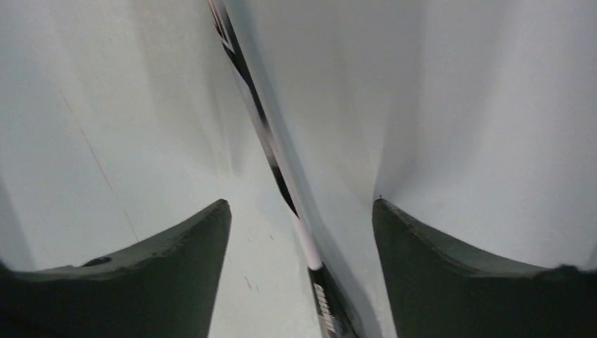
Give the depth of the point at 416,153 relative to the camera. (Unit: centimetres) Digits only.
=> 13.8
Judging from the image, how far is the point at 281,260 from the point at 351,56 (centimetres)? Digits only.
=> 11.4
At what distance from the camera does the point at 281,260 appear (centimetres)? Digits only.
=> 17.3
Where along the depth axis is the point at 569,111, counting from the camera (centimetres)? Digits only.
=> 12.0
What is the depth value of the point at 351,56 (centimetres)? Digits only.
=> 13.0
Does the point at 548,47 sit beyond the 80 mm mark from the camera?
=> yes
